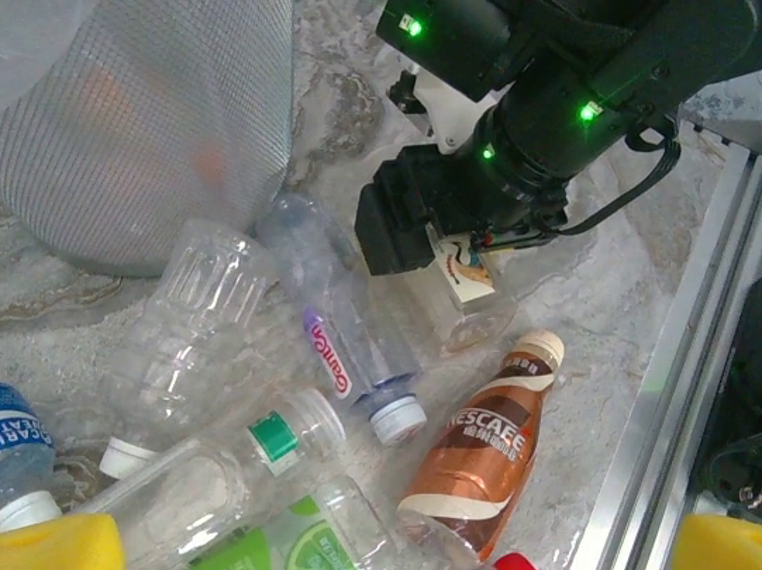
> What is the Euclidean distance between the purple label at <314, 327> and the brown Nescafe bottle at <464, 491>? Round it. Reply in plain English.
The estimated distance from the brown Nescafe bottle at <464, 491> to the purple label at <314, 327> is 14 cm.
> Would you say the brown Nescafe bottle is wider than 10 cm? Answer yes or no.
no
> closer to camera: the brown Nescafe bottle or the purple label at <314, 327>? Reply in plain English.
Comparing how far the brown Nescafe bottle and the purple label at <314, 327> are from the camera, the nearer is the brown Nescafe bottle.
